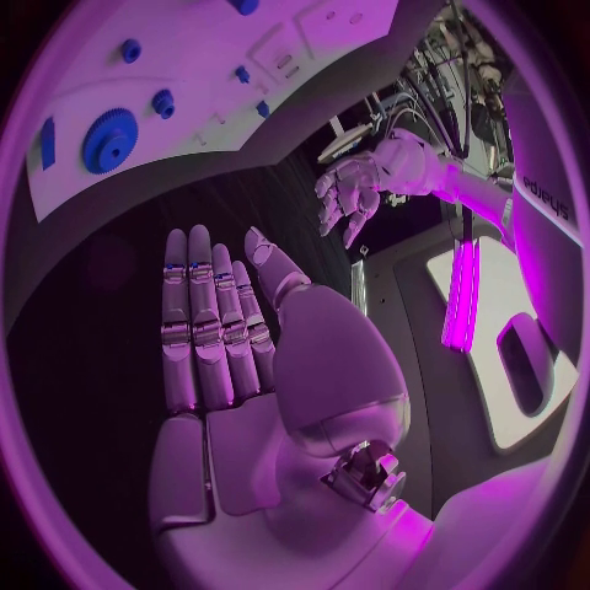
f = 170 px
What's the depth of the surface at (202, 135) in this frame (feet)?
0.7
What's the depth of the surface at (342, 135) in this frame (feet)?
4.1
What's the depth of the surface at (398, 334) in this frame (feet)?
5.4
